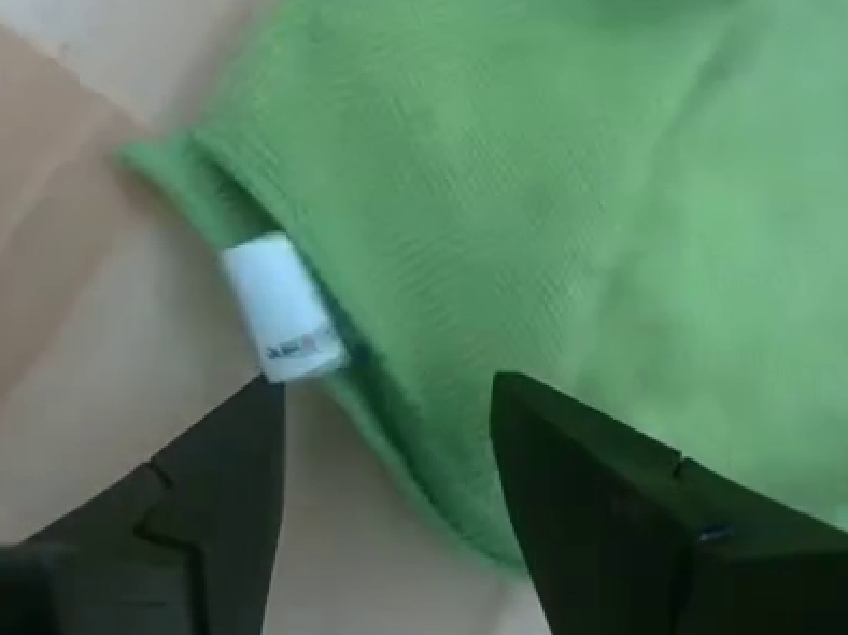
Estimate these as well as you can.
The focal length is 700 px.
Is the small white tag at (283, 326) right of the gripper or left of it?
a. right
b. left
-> b
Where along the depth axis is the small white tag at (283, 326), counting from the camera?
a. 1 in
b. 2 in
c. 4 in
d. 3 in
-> c
